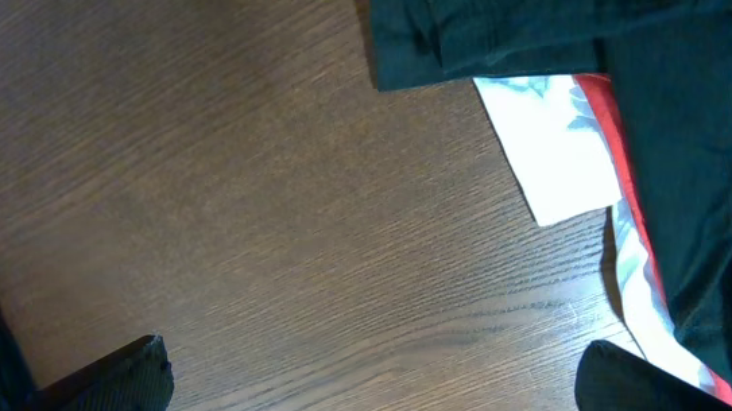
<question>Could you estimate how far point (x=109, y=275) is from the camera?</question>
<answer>About 0.270m</answer>
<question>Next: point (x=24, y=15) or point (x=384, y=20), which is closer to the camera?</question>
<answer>Point (x=384, y=20)</answer>
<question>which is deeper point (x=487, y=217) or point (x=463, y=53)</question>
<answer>Point (x=487, y=217)</answer>
